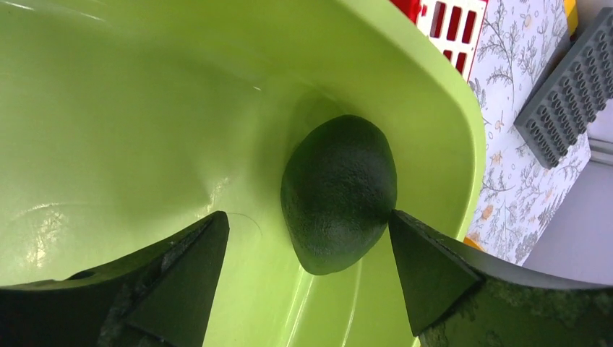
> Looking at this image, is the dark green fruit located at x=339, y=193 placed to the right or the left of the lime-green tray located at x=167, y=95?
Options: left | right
right
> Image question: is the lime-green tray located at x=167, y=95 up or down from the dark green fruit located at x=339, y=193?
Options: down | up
up
